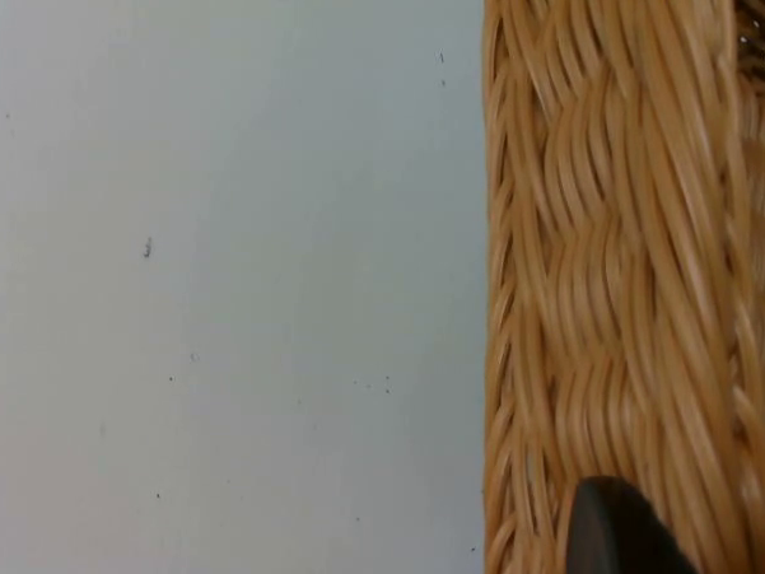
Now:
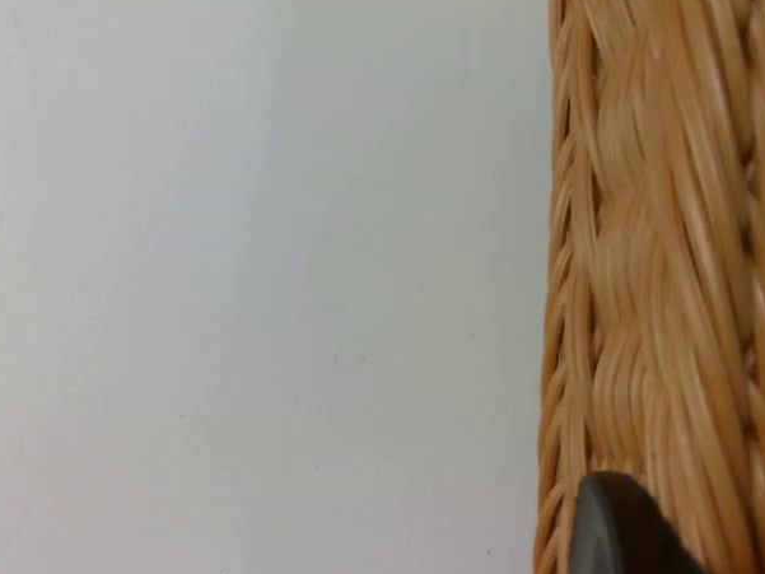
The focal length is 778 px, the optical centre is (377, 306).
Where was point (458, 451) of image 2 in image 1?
out of view
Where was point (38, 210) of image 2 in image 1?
out of view
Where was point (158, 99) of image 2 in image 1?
out of view
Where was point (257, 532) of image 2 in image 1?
out of view
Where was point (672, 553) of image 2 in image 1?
on the gripper
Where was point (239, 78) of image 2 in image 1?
out of view
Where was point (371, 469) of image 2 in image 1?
out of view
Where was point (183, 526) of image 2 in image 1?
out of view
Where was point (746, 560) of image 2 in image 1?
on the gripper
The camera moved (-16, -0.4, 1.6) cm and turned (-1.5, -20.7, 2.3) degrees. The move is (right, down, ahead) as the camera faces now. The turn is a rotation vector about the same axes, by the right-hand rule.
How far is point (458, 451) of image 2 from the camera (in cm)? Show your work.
Match in image 1: out of view, so can't triangulate
Estimated depth ≈ 20.2 cm
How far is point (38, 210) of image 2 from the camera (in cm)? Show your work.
Match in image 1: out of view, so can't triangulate
Estimated depth ≈ 18.5 cm
